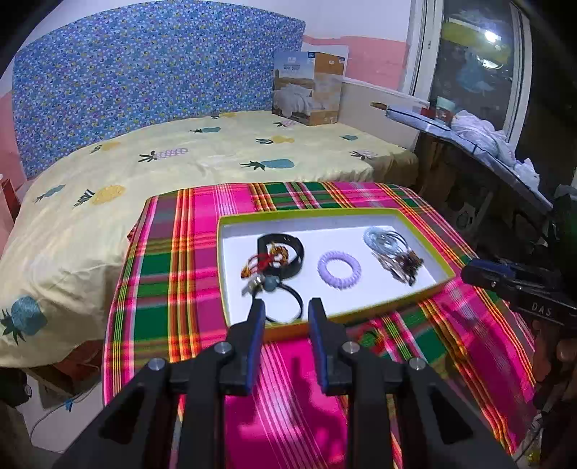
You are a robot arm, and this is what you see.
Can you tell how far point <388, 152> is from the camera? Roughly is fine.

Approximately 39 inches

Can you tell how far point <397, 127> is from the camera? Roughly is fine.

Approximately 43 inches

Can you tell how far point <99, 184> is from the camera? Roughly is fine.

Approximately 20 inches

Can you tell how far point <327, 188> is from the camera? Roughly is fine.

Approximately 16 inches

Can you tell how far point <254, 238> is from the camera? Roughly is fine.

Approximately 11 inches

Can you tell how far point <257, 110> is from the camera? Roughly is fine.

Approximately 53 inches

